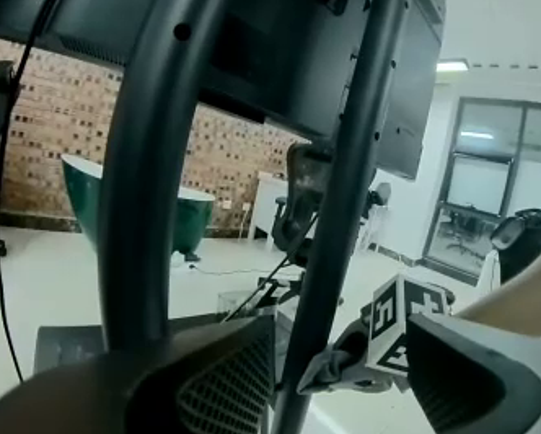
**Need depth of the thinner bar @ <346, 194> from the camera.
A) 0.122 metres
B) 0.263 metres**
B)

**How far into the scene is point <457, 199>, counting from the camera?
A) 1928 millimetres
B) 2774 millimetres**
B)

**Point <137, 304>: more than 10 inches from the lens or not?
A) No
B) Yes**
A)

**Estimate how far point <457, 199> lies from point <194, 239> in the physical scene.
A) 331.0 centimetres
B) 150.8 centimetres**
A)

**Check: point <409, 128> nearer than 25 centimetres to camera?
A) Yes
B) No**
B)

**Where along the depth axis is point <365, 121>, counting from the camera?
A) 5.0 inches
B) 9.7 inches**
B)

